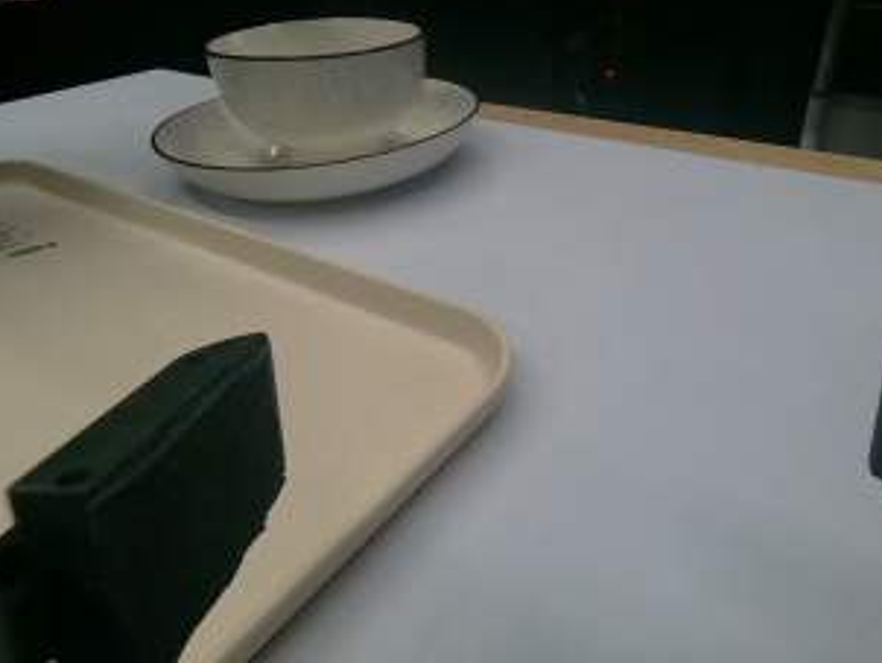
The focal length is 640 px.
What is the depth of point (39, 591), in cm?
5.4
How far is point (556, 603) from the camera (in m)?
0.141
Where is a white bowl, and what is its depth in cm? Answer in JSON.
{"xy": [316, 77], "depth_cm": 30.1}
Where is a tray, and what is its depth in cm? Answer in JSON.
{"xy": [71, 281], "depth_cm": 26.5}
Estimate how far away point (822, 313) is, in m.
0.234
